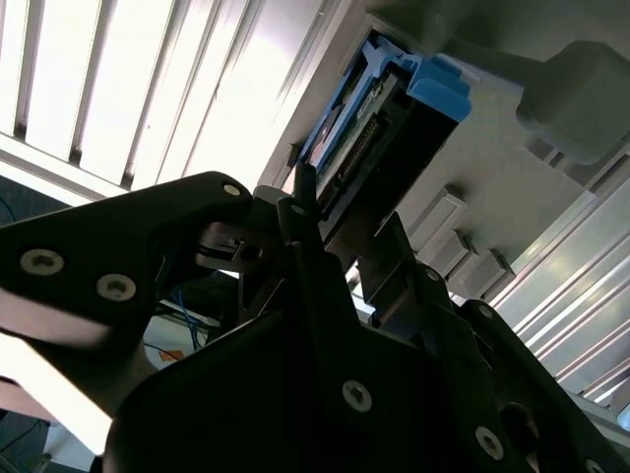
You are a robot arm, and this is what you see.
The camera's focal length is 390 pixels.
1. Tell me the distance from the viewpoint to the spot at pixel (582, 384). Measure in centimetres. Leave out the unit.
39.0
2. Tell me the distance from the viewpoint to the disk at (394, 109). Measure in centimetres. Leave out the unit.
11.0
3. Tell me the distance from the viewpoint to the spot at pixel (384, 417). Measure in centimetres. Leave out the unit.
6.6
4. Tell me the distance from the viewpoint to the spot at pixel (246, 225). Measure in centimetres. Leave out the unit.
10.6
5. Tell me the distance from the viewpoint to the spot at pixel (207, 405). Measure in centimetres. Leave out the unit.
6.1
